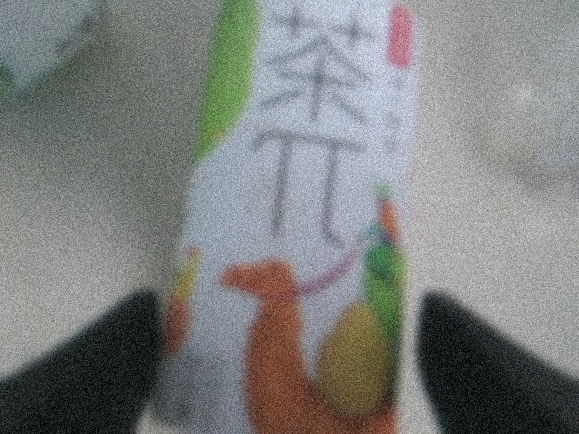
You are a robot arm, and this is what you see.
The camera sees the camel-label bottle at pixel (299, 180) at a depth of 4.1 in.
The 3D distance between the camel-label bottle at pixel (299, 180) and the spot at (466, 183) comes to 4.0 in.
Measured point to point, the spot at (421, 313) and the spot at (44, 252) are 4.9 in apart.
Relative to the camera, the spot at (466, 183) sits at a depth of 7.0 in.
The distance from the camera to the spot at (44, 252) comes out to 6.1 in.
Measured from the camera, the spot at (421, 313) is 4.6 in away.
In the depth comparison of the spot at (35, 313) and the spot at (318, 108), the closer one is the spot at (318, 108).
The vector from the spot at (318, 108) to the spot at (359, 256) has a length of 1.5 in.
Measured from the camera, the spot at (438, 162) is 7.1 in away.
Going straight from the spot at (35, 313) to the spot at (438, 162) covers 6.2 in.
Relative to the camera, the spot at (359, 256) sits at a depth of 4.1 in.
